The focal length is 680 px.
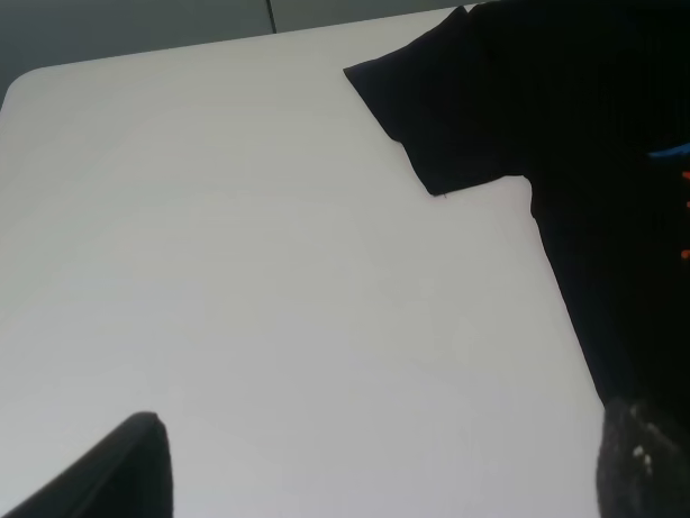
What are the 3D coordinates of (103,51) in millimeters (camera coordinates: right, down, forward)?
(-236, -203, 678)

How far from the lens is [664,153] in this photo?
487 mm

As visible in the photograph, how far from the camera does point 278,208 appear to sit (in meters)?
0.482

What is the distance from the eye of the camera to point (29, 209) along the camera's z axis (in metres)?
0.497

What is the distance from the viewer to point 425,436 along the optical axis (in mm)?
365

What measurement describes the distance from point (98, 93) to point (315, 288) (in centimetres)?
28.3

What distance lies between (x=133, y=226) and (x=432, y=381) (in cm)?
23.7

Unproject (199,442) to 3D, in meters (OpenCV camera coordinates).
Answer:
(-0.079, 0.100, 0.373)

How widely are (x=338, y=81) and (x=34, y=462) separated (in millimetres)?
362

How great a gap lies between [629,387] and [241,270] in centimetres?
24.4

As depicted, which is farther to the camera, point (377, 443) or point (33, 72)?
point (33, 72)

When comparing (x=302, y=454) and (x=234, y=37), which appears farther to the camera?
(x=234, y=37)

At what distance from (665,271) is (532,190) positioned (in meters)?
0.103

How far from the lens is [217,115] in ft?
1.808

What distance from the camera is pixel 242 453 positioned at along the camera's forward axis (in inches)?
14.46

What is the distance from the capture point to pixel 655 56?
1.814 ft

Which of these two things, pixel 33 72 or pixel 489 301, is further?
pixel 33 72

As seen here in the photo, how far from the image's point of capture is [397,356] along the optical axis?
398 mm

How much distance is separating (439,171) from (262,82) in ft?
0.590

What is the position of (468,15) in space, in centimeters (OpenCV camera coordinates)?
(10.8, -21.3, 60.0)

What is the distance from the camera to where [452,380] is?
0.386m
